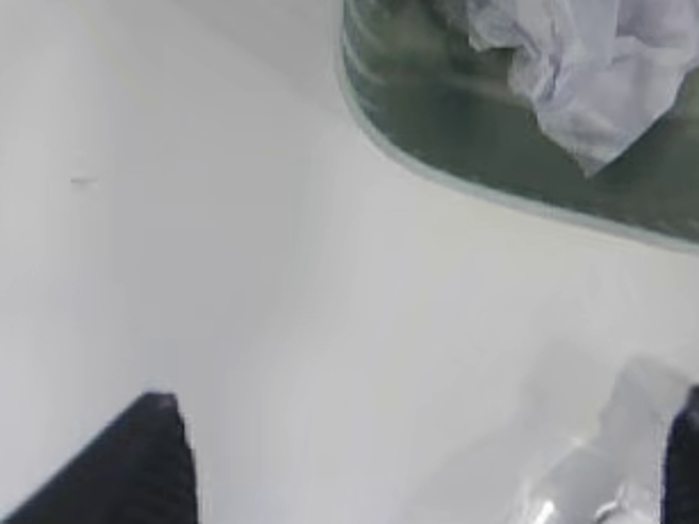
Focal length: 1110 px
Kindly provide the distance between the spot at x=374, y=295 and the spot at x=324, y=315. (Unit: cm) Best guess: 1.7 cm.
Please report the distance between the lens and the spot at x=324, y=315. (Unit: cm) Roughly 35.3 cm from the viewpoint.
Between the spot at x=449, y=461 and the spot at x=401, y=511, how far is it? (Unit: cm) That's roughly 2.1 cm.
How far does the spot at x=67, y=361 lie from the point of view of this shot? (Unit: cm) Somewhere near 35.2 cm.
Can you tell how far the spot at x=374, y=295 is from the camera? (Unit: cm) 35.3 cm or so.
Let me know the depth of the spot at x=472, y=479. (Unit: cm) Somewhere near 35.0 cm.
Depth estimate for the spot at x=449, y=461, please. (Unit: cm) The depth is 35.1 cm.
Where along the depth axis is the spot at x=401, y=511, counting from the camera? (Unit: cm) 35.0 cm from the camera.
